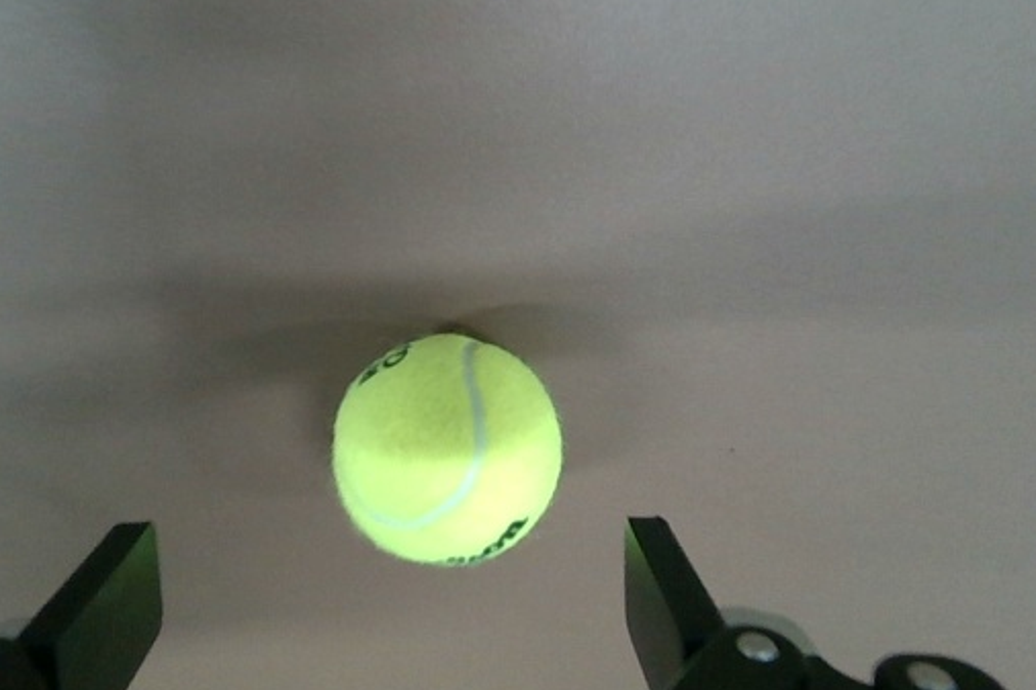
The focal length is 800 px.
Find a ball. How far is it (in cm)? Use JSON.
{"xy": [449, 449], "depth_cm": 20.6}
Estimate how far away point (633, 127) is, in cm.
23.2
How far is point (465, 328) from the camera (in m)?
0.259
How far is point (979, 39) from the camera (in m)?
0.221
